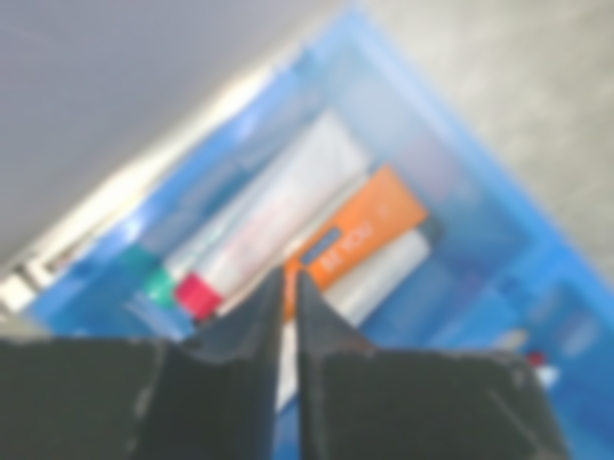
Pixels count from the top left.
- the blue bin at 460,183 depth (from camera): 20 centimetres
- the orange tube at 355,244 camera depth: 24 centimetres
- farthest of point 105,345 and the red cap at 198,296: The red cap at 198,296
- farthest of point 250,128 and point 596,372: Point 596,372
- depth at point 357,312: 24 centimetres
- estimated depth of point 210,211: 25 centimetres
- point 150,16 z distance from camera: 18 centimetres
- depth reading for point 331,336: 8 centimetres
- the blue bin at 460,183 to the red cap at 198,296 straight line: 16 centimetres
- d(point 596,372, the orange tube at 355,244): 17 centimetres
